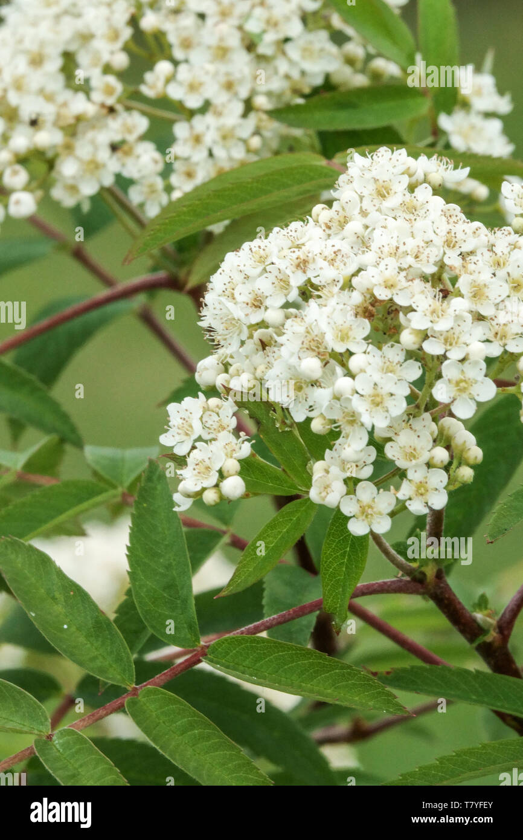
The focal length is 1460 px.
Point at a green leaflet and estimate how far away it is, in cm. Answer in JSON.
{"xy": [299, 673], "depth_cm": 24.4}
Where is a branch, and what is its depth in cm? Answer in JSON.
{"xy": [307, 611], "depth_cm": 25.9}
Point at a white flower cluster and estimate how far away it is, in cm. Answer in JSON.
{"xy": [479, 118], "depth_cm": 35.1}
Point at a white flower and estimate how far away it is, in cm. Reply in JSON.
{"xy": [464, 387], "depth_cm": 24.2}
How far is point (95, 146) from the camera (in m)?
0.340
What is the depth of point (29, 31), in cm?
34.2
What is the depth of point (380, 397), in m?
0.237
